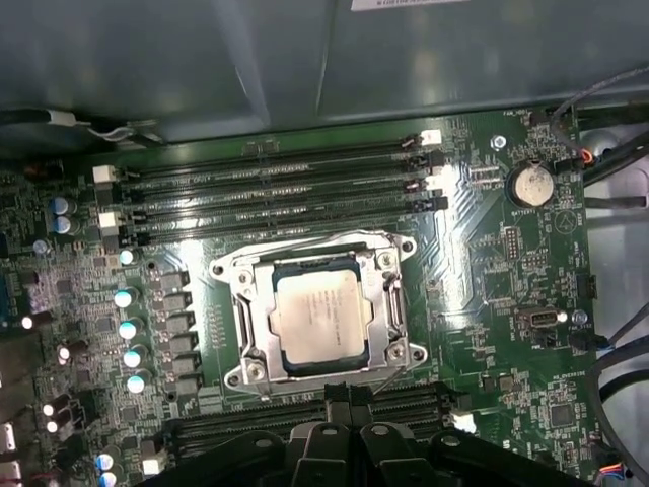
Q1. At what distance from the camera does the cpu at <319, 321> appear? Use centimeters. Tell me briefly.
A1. The cpu at <319, 321> has a depth from the camera of 19.6 cm.

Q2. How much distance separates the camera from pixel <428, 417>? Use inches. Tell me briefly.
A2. The depth of pixel <428, 417> is 8.1 in.

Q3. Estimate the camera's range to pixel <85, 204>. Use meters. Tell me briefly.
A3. From the viewpoint of this photo, pixel <85, 204> is 0.194 m away.

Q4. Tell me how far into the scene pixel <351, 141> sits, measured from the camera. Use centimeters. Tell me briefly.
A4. In this image, the depth of pixel <351, 141> is roughly 19.8 cm.

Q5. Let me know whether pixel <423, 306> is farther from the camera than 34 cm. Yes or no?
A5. No

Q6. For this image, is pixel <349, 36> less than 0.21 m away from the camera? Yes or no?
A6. Yes

